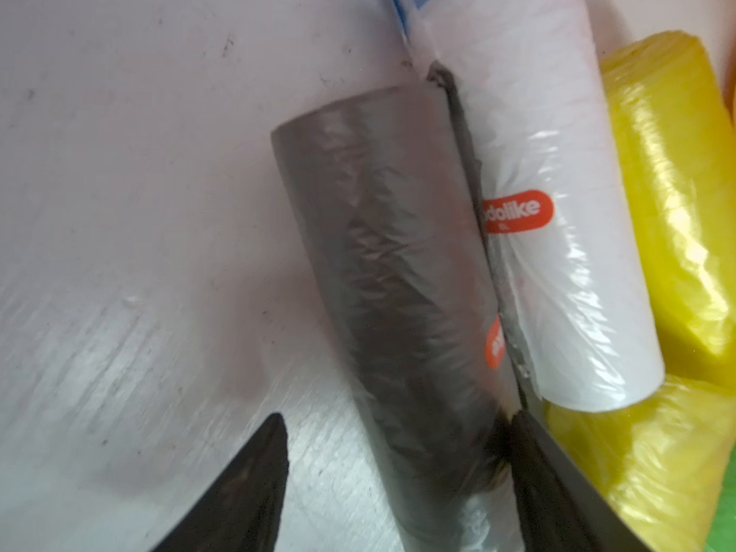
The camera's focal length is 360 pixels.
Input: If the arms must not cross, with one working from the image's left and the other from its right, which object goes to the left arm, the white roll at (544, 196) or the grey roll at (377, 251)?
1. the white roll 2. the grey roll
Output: 2
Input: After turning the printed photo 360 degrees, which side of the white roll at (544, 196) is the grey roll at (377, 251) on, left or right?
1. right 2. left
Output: 2
